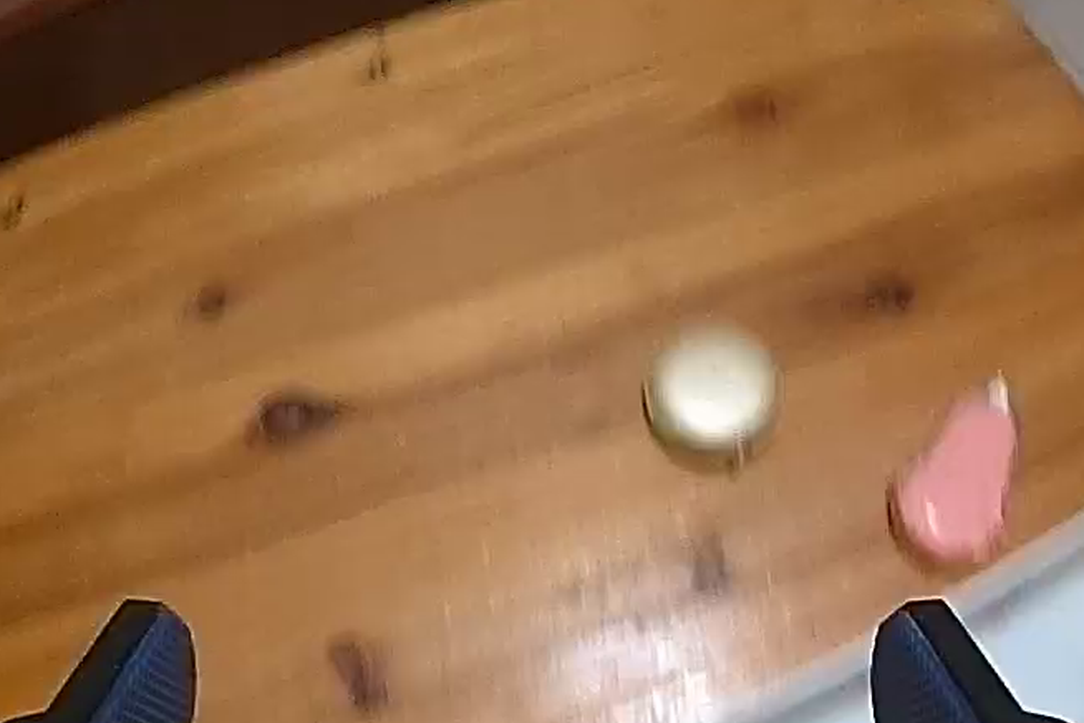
Q1. Is the small round beige lid too wide for a 10 cm grip?
A1. no

Q2. Does the small round beige lid have to move left or right to be centred horizontally in the picture?
A2. left

